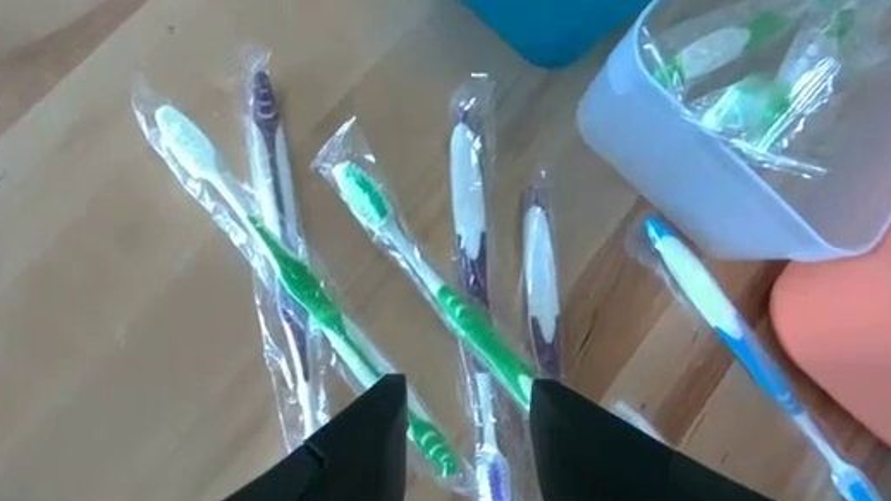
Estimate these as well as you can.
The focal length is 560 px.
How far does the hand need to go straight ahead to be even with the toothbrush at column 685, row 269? About 156 millimetres
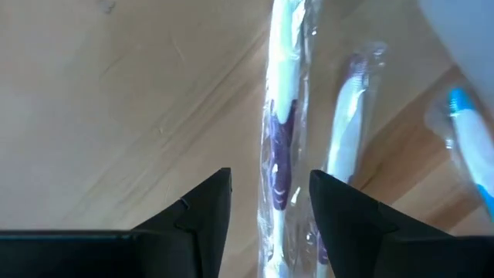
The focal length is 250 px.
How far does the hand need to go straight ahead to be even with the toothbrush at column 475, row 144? About 26 millimetres
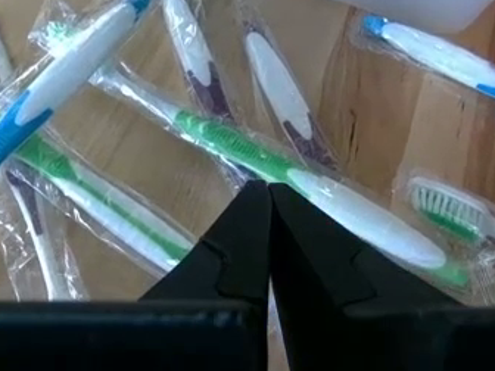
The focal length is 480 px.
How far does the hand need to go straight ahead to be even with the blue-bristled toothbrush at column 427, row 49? About 126 millimetres
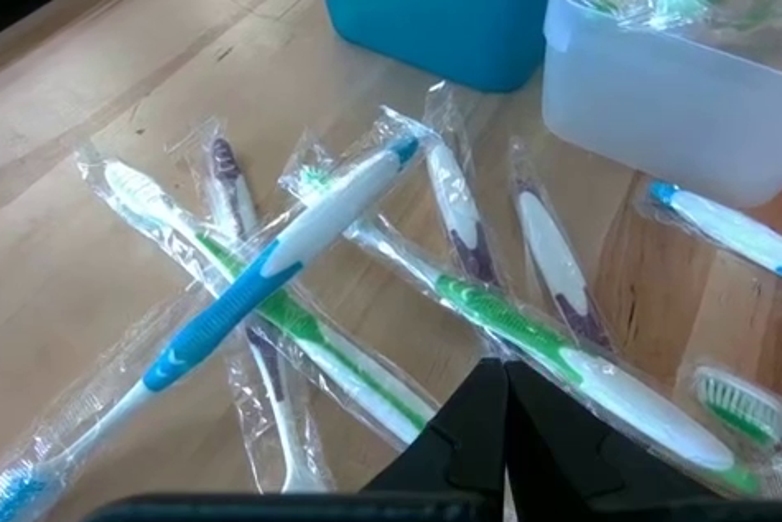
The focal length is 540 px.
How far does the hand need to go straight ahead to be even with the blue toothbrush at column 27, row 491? About 22 millimetres
